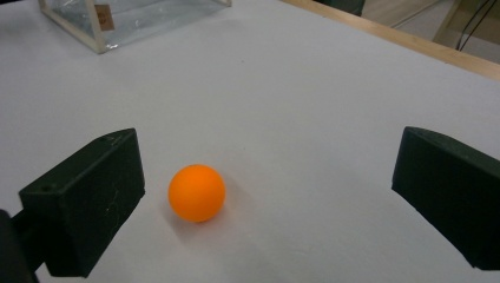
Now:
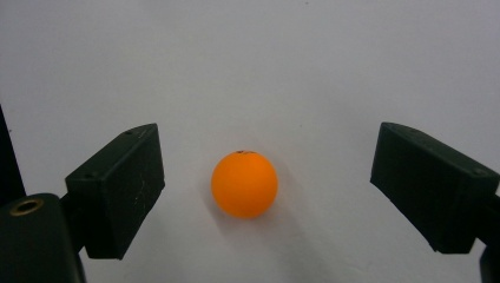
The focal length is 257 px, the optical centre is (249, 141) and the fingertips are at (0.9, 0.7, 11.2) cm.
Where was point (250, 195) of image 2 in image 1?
[202, 198]
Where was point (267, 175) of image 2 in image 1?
[216, 183]
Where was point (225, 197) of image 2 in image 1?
[182, 204]
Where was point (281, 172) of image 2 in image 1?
[228, 183]
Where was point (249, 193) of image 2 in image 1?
[201, 196]
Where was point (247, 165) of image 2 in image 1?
[198, 174]
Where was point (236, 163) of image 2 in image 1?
[189, 173]
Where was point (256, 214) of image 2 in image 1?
[210, 216]
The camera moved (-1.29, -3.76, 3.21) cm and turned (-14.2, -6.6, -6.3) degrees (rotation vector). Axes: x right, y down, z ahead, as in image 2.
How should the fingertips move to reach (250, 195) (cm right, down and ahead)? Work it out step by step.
Match in image 1: (202, 198)
Lens distortion: small
With the camera's turn undone = (202, 198) rotated by (14.2, 6.6, 6.3) degrees = (231, 129)
Disparity in y = 129 - 195 = -66 px
Pixels from centre = 129 - 141 = -12 px
Depth = (focal length * move down - pixels from centre * move ahead) / disparity = (257 * (-3.76) - (-12) * 3.21) / (-66) = (-966.32 - (-38.52)) / (-66) = -927.8 / (-66) = 14.1 cm
Right of the camera = (x - centre x) * depth / focal length = (250 - 249) * 14.1 / 257 = 0.1 cm
Down from the camera = (y - centre y) * depth / focal length = (195 - 141) * 14.1 / 257 = 3.0 cm
From the fingertips = (right, down, depth) - fingertips = (0.1, 3.0, 14.1) - (0.9, 0.7, 11.2) = (-0.8, 2.3, 2.9) cm
Would closing now pinch that exact spot? no
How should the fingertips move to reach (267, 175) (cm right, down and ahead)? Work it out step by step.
Match in image 1: (216, 183)
Lens distortion: small
With the camera's turn undone = (216, 183) rotated by (14.2, 6.6, 6.3) degrees = (245, 117)
Disparity in y = 117 - 175 = -58 px
Pixels from centre = 117 - 141 = -24 px
Depth = (focal length * move down - pixels from centre * move ahead) / disparity = (257 * (-3.76) - (-24) * 3.21) / (-58) = (-966.32 - (-77.04)) / (-58) = -889.28 / (-58) = 15.3 cm
Right of the camera = (x - centre x) * depth / focal length = (267 - 249) * 15.3 / 257 = 1.1 cm
Down from the camera = (y - centre y) * depth / focal length = (175 - 141) * 15.3 / 257 = 2.0 cm
From the fingertips = (right, down, depth) - fingertips = (1.1, 2.0, 15.3) - (0.9, 0.7, 11.2) = (0.2, 1.3, 4.1) cm
Would closing now pinch that exact spot? no
